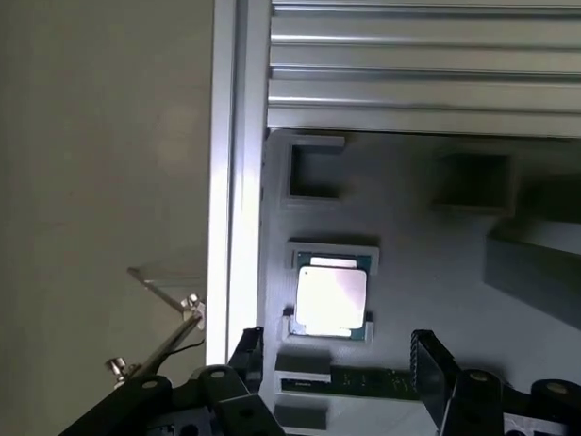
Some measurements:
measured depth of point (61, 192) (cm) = 109
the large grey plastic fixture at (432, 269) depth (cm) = 23
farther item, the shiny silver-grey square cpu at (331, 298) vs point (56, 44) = point (56, 44)
